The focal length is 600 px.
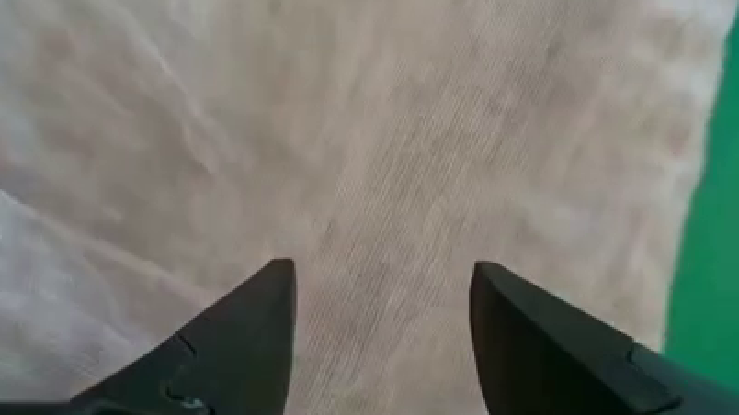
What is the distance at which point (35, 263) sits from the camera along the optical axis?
148mm

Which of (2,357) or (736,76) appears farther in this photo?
(736,76)

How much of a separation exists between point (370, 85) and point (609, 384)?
12.6 cm

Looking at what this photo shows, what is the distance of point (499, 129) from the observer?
0.187 metres

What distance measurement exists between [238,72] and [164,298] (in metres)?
0.066

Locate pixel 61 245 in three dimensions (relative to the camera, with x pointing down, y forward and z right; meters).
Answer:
(0.010, 0.150, -0.081)

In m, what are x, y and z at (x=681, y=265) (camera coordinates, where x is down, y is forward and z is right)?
(0.019, 0.205, 0.101)

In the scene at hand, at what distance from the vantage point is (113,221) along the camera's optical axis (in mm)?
154

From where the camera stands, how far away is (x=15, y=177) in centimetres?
14.8

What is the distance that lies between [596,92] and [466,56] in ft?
0.152

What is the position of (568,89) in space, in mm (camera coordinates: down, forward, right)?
(-38, 196, 63)

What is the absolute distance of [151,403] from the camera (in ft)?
0.188

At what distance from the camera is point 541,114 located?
192 mm

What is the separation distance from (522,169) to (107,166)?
0.122m

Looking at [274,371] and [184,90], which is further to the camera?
[184,90]

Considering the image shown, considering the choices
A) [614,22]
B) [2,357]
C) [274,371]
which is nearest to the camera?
[274,371]

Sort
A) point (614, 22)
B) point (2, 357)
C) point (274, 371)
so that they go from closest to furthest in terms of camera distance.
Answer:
point (274, 371) < point (2, 357) < point (614, 22)

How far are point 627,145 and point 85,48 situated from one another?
169 mm

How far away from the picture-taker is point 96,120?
0.508 ft

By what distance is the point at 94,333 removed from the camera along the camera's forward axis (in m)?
0.150

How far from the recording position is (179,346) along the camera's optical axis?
0.070 meters

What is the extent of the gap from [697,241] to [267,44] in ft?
0.507

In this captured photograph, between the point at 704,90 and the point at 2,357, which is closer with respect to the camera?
the point at 2,357
